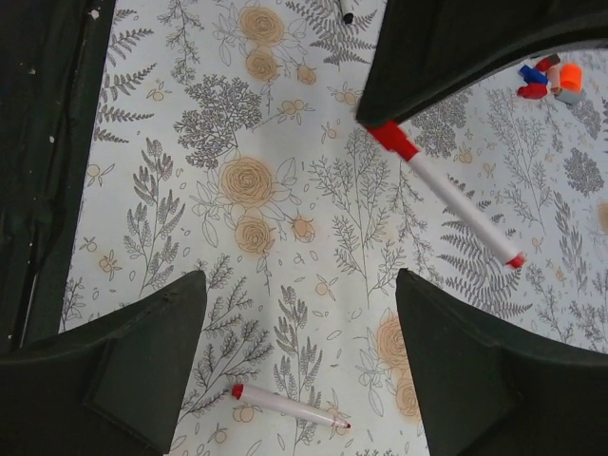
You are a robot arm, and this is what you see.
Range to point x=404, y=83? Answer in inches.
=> approx. 6.7 inches
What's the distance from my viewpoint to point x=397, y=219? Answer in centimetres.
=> approx. 31.8 centimetres
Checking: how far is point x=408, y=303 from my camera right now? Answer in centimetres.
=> approx. 13.6 centimetres
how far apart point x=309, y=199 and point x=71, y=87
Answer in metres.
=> approx. 0.185 metres
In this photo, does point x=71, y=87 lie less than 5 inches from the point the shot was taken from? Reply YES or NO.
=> NO
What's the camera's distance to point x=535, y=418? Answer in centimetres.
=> approx. 6.2 centimetres
